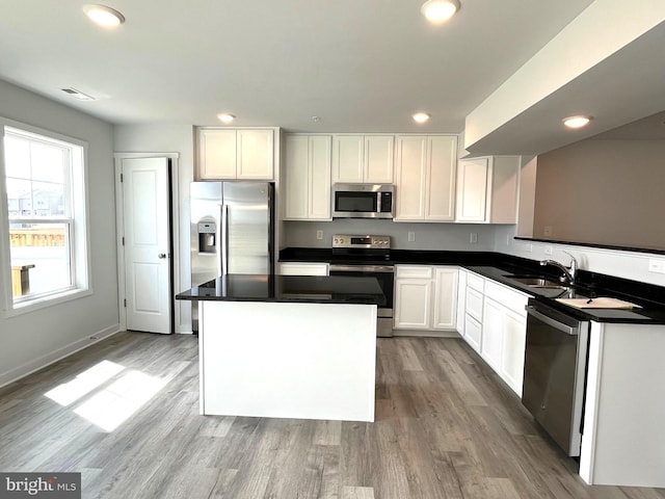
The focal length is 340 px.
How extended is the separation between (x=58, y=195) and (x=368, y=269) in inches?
130

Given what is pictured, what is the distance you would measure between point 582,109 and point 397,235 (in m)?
2.59

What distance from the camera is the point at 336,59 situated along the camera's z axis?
226 centimetres

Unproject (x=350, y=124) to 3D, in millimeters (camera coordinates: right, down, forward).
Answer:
(203, -1399, 3803)

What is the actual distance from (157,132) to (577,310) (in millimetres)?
4308

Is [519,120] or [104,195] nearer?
[519,120]

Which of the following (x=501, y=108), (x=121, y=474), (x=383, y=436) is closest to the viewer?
(x=121, y=474)

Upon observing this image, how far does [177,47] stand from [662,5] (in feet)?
7.84

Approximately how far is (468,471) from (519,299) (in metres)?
1.28

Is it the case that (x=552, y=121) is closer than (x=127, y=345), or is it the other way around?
(x=552, y=121)

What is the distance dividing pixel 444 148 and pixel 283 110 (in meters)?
2.01

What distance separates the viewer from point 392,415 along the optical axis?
2391 mm

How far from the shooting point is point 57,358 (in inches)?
128

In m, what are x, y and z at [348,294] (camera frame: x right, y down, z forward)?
(0.10, 0.29, 2.16)

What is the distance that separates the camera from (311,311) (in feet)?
7.33

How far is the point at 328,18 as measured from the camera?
181cm

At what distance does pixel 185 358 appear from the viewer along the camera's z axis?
3.35m

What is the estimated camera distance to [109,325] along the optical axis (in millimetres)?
3961

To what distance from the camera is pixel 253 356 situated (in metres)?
2.28

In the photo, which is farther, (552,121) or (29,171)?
(29,171)

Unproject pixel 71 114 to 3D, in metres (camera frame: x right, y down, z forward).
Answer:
(-2.59, -1.33, 3.38)

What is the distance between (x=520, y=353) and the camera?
2537 millimetres

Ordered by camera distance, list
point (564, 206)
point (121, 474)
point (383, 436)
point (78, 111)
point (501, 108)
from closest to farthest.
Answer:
1. point (121, 474)
2. point (383, 436)
3. point (501, 108)
4. point (78, 111)
5. point (564, 206)
